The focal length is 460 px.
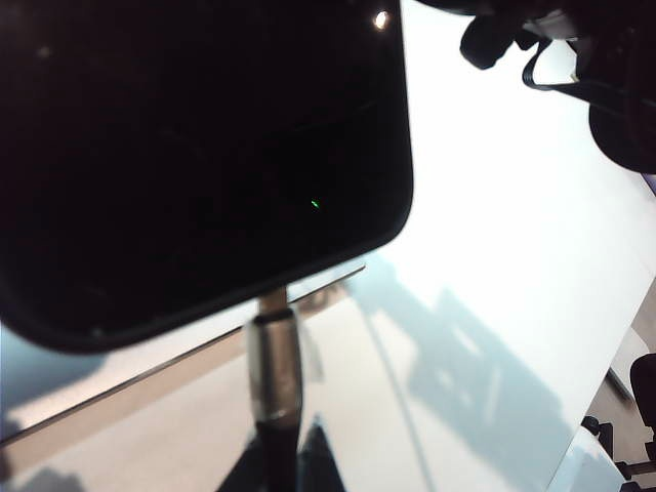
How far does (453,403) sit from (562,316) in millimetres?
206

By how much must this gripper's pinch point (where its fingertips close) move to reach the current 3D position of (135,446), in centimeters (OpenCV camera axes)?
(-7.2, 4.3, 9.6)

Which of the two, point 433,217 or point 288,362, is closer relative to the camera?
point 288,362

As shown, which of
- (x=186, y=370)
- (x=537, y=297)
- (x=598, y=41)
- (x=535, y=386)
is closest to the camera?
(x=598, y=41)

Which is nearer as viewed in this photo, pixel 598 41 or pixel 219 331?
pixel 598 41

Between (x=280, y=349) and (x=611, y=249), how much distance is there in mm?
664

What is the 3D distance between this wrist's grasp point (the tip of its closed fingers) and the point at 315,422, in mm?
156

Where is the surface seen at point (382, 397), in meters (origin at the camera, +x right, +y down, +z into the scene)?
(0.027, 0.089, 0.277)

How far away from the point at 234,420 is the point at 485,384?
0.197m

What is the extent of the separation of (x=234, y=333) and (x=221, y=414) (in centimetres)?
3.9

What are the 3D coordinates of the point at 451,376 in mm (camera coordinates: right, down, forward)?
(79, 89, 321)

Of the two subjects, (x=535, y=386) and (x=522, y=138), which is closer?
(x=535, y=386)

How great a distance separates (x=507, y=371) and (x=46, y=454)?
306 millimetres

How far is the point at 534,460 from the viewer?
33.0cm

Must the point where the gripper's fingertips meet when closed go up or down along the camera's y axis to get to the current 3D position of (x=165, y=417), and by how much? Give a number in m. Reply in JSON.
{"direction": "down", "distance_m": 0.036}

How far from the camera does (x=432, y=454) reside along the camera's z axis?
278 mm

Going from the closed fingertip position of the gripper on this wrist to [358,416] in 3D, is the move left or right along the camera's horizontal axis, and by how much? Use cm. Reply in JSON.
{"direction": "right", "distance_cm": 2.1}

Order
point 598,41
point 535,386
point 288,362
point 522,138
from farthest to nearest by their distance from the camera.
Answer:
1. point 522,138
2. point 535,386
3. point 598,41
4. point 288,362

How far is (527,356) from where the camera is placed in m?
0.387

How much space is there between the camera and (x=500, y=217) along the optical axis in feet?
1.575

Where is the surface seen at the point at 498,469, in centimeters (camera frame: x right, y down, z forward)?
(10.5, 14.5, 30.5)

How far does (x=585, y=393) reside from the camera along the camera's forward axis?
0.413 meters

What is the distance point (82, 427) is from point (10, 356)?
4.0 cm

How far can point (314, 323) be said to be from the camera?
0.898 feet

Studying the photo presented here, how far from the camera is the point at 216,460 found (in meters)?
0.206

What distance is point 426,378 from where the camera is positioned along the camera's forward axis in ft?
1.005

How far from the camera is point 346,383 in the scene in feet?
0.873
